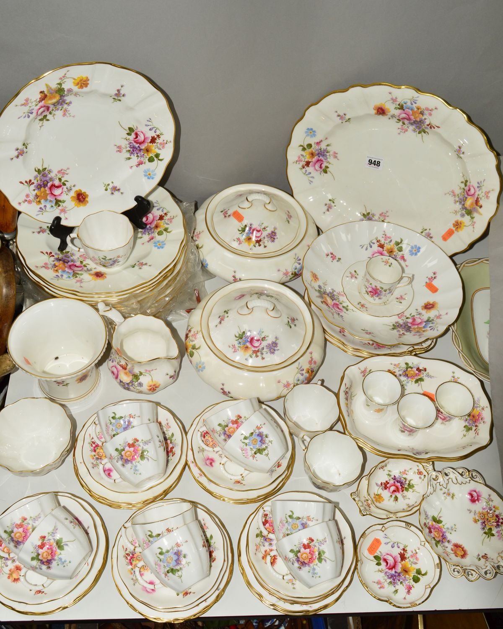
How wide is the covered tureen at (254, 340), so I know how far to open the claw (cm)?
~20.6 centimeters.
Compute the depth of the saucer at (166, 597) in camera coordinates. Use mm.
~1190 millimeters.
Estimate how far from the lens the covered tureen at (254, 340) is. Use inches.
~50.9 inches.
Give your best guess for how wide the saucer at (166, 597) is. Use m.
~0.163 meters.
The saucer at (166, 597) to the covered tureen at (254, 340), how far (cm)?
~38.3 centimeters.
